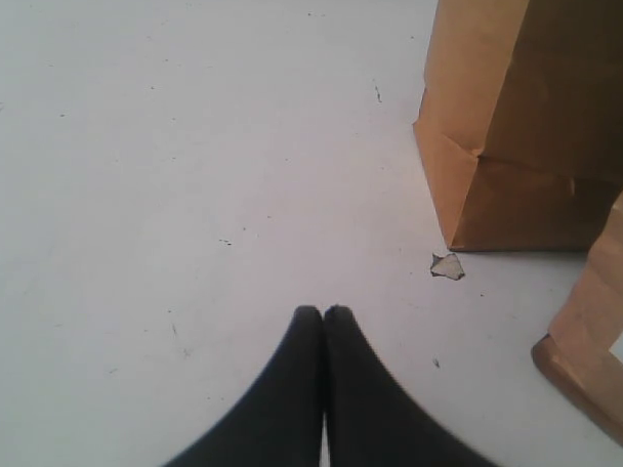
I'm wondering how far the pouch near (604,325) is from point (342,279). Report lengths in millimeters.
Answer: 137 mm
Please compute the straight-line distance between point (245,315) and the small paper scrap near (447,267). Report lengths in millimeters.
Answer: 127 mm
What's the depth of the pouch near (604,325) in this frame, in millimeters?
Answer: 219 mm
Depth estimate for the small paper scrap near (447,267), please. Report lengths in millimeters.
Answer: 314 mm
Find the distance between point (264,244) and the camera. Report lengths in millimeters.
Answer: 325 mm
